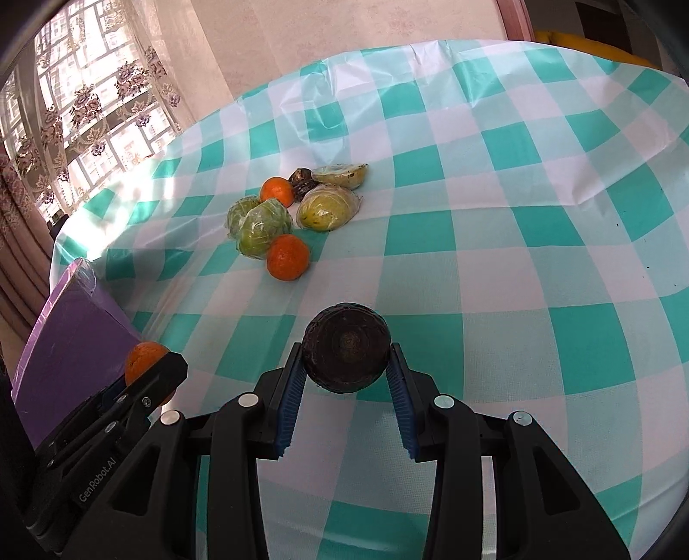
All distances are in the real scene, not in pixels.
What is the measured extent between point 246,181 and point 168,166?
0.212m

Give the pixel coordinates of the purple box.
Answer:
[73, 353]

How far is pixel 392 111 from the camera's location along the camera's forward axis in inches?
11.48

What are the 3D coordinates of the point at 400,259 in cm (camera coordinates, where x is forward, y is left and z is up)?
(19.6, -4.0, 1.9)

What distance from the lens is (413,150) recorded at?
282 millimetres

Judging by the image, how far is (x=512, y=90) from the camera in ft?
0.677

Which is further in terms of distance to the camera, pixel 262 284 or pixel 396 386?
pixel 262 284

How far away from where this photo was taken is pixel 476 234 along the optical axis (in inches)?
7.39

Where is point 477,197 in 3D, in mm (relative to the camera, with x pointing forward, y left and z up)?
(218, -123, 83)

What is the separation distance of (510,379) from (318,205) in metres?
0.214

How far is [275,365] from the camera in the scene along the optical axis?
165mm

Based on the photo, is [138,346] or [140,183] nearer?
[138,346]

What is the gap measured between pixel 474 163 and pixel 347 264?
0.179m

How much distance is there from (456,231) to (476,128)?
0.518ft

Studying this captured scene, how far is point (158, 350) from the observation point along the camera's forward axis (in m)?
0.125

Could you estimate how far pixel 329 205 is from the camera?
24.3cm

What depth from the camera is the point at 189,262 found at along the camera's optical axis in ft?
1.062

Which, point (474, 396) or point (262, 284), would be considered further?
point (262, 284)
